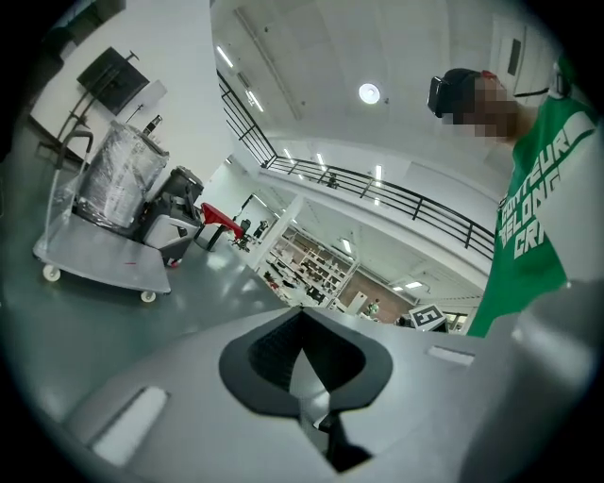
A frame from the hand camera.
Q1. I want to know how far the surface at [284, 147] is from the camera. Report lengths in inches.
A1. 298 in

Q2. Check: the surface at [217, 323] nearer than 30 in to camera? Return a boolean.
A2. false

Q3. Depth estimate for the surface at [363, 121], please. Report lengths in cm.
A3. 373 cm

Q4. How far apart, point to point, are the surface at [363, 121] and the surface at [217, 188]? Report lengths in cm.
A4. 580 cm

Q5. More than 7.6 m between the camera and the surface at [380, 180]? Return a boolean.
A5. false

